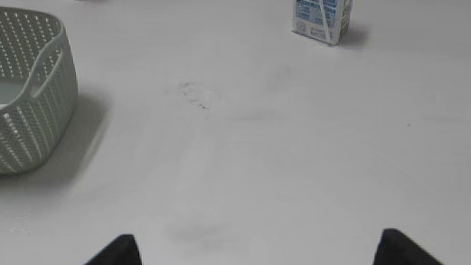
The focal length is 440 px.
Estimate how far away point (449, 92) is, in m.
0.469
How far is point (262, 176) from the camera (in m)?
0.406
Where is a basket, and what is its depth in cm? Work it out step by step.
Location: (23, 45)
Edge pixels: (24, 10), (24, 171)
Size in pixels = 171 − 10 = 161 px
Real size ≈ 16.1 cm
Depth = focal length × real size / size in pixels = 440 × 16.1 / 161 = 44.0 cm
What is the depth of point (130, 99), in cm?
47.7
